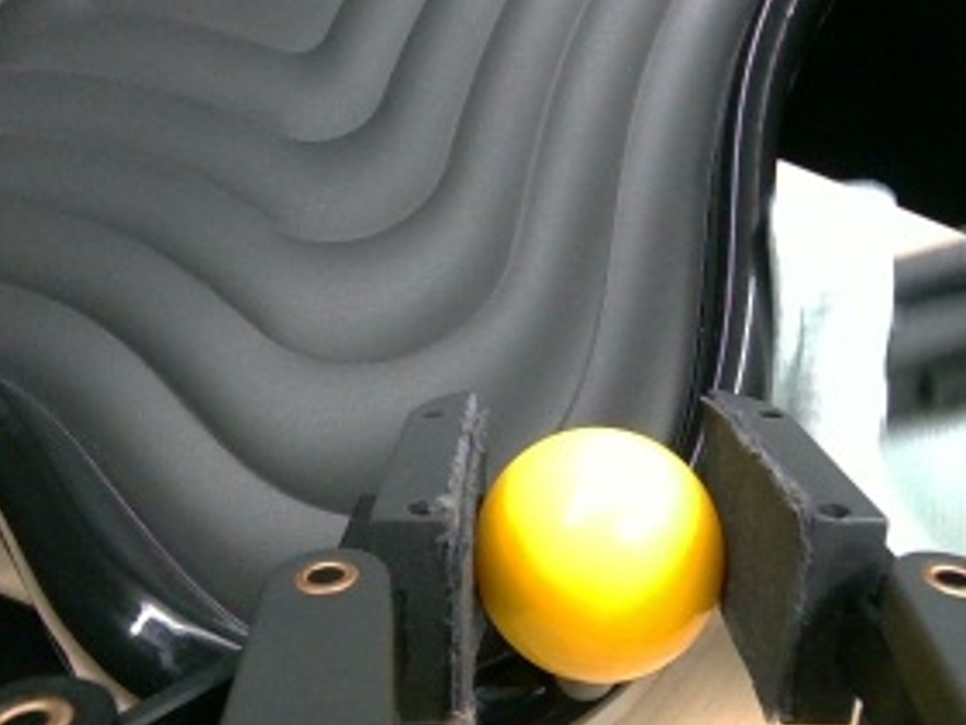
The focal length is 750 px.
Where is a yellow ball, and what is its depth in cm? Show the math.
Pixel: (598, 550)
Edge pixels: (600, 429), (600, 681)
Apparent size = 681 - 429 = 252 px
Actual size: about 2.9 cm
Distance = focal length * actual size / apparent size = 750 * 2.9 / 252 = 8.6 cm
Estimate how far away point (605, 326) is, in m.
0.151
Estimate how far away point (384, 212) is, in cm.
16.7
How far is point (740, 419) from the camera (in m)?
0.089
